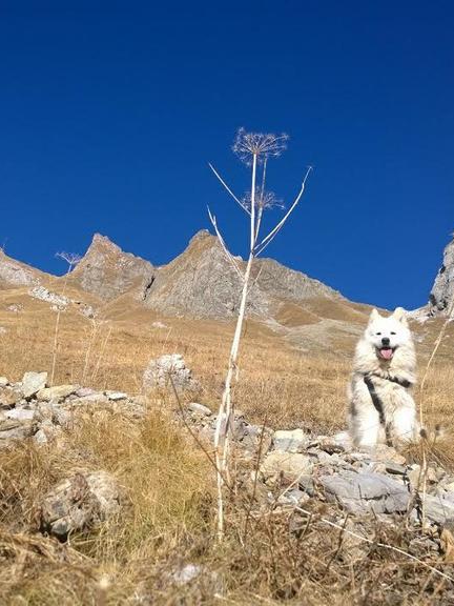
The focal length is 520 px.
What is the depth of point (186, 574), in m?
2.637
